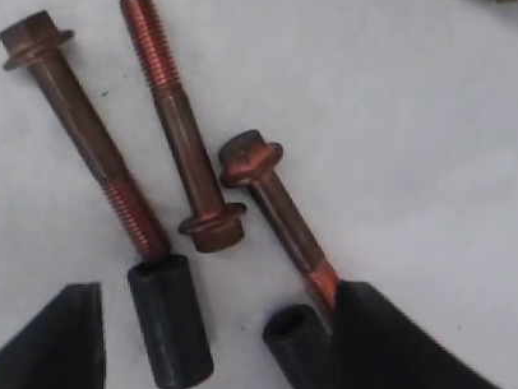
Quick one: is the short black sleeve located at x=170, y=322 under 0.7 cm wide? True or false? false
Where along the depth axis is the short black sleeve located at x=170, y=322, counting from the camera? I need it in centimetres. 17.1 cm
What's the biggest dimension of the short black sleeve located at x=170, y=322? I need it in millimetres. 37 mm
